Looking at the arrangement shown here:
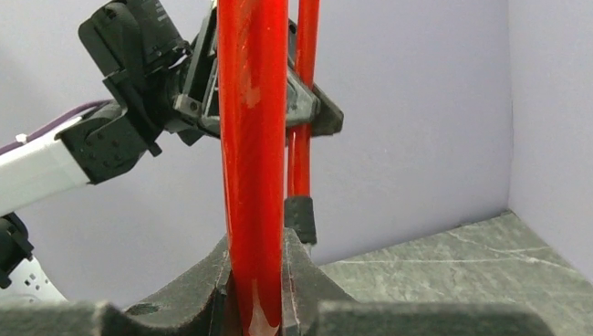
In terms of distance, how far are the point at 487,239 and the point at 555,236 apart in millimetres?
110

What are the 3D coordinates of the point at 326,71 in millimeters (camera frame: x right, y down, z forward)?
(50, -166, 696)

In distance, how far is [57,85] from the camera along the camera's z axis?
2.247 ft

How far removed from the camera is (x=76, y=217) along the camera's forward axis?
0.77 m

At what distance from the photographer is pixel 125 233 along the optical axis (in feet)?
2.60

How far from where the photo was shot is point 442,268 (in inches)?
29.05

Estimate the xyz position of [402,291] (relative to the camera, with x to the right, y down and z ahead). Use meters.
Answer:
(0.191, 0.223, 0.711)

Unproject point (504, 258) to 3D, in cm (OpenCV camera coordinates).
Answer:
(37.3, 16.4, 71.9)

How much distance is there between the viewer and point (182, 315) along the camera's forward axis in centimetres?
6.7

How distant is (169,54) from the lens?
12.77 inches

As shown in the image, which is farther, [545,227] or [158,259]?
[158,259]

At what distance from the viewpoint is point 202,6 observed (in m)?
0.64

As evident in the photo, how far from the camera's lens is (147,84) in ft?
1.07

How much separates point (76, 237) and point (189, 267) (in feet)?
0.79

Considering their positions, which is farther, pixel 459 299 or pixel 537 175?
pixel 537 175

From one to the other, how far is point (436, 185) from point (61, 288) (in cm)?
83.4

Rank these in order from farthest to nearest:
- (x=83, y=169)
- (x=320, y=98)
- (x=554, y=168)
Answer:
(x=554, y=168)
(x=83, y=169)
(x=320, y=98)

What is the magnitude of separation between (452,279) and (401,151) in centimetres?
25.2

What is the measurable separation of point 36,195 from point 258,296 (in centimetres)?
37.1

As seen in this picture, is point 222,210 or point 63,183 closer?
point 63,183

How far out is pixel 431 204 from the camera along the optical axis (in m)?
0.83

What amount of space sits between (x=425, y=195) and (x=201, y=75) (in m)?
0.65

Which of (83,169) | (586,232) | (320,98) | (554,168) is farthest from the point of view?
(554,168)
